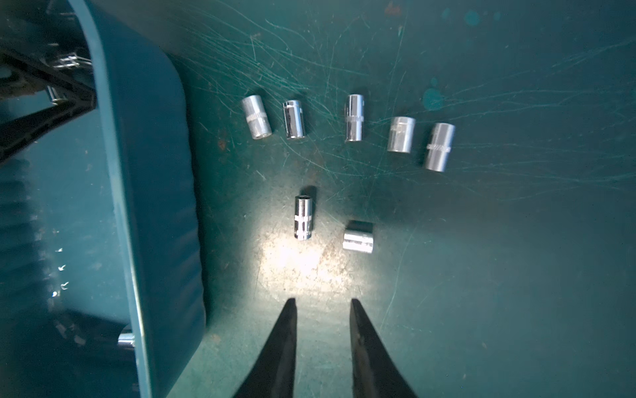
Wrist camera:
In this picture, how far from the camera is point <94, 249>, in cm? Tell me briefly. Depth: 17.7 centimeters.
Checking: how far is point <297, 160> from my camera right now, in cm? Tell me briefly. 15.0 centimeters from the camera.
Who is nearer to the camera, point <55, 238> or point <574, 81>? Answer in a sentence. Point <574, 81> is closer.
